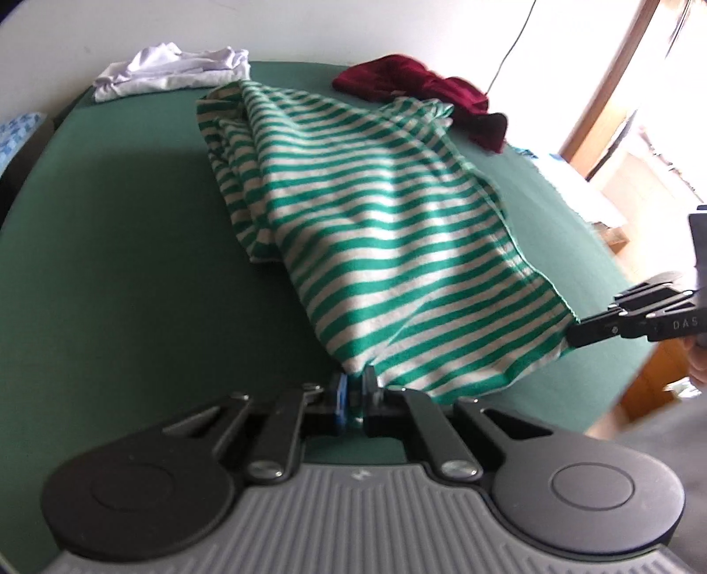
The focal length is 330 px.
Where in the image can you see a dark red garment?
(424,95)

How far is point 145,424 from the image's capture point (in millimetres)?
133

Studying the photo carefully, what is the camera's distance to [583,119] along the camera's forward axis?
1118 mm

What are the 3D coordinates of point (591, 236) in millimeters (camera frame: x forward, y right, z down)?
(427, 358, -94)

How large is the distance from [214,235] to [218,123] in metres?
0.11

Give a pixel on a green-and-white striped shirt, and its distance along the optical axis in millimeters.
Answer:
(367, 221), 187 millimeters

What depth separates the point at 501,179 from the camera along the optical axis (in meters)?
0.43

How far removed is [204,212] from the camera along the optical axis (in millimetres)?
233

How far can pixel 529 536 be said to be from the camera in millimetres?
41

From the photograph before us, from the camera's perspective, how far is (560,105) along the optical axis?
1006mm

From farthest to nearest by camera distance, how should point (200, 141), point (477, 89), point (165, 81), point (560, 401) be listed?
point (477, 89) > point (165, 81) > point (200, 141) > point (560, 401)

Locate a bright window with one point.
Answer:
(654, 88)

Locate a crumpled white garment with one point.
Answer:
(172, 71)

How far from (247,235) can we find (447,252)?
0.14 metres

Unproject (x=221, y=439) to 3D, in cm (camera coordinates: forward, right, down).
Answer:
(6.9, -3.4, 3.4)

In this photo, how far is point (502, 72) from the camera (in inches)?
31.55

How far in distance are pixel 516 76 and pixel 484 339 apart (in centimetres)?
108.3

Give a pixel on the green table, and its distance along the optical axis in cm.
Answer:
[124,247], 19.1 cm

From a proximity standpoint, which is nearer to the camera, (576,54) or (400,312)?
(400,312)

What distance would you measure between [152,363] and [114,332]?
0.03 meters

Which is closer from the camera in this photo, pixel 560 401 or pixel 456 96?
pixel 560 401

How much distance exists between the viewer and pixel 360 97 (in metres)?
0.49
